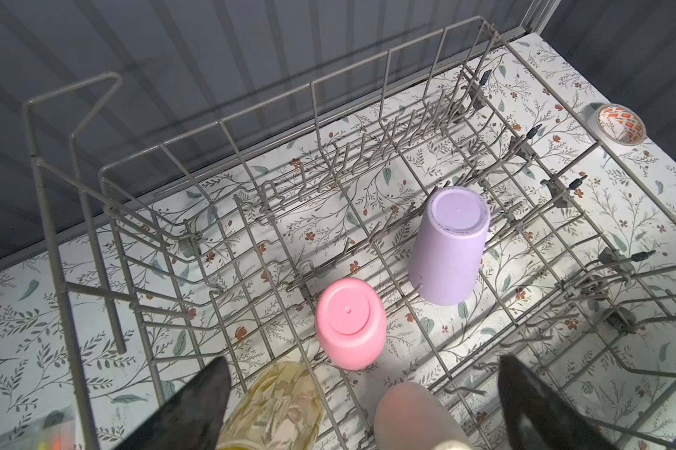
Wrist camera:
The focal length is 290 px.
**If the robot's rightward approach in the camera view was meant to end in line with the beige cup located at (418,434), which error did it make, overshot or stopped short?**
stopped short

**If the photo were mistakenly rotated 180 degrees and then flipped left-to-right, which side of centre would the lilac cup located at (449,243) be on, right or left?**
right

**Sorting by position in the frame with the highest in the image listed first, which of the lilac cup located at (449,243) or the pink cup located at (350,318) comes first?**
the lilac cup

